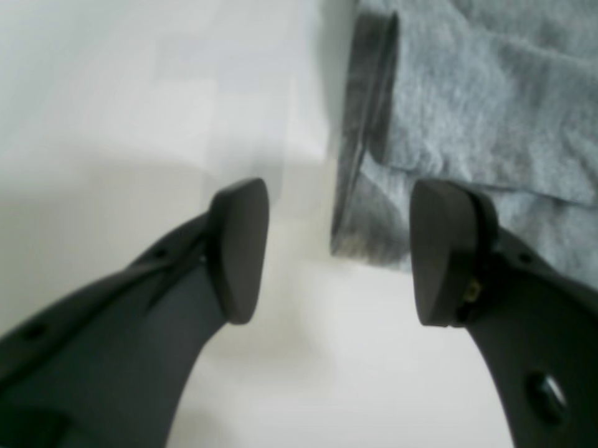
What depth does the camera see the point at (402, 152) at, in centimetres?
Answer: 12.4 centimetres
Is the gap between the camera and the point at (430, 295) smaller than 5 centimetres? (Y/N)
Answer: N
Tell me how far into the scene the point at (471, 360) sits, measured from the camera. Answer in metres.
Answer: 0.121 metres
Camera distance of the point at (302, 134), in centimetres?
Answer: 15.0 centimetres
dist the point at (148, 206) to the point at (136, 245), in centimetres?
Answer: 1.7 centimetres
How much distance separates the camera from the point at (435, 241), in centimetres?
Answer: 8.5 centimetres
